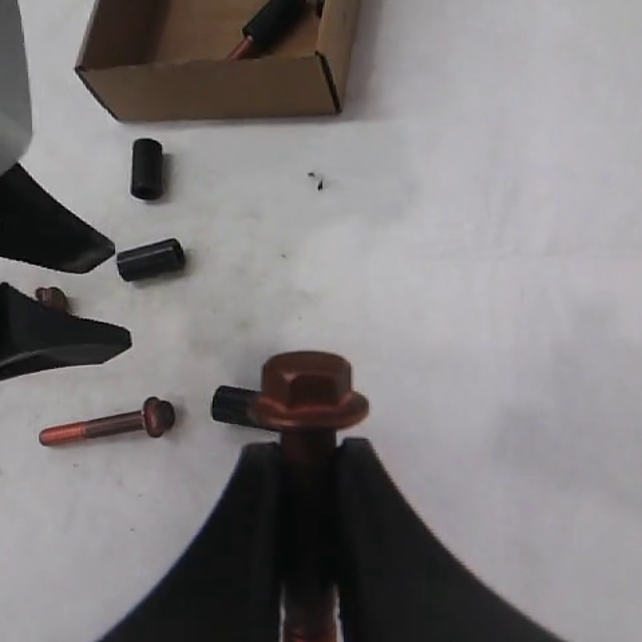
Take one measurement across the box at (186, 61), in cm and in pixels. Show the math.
Actual size ≈ 15.8 cm
Edges: (76, 61), (349, 61)
Apparent size = 349 - 76 = 273 px
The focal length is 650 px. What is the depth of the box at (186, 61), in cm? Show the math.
Depth = focal length * actual size / apparent size = 650 * 15.8 / 273 = 37.6 cm
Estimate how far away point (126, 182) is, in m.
0.40
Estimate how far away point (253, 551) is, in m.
0.08
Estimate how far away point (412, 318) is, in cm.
32.8
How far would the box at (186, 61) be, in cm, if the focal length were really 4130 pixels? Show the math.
Depth = focal length * actual size / apparent size = 4130 * 15.8 / 273 = 239.0 cm
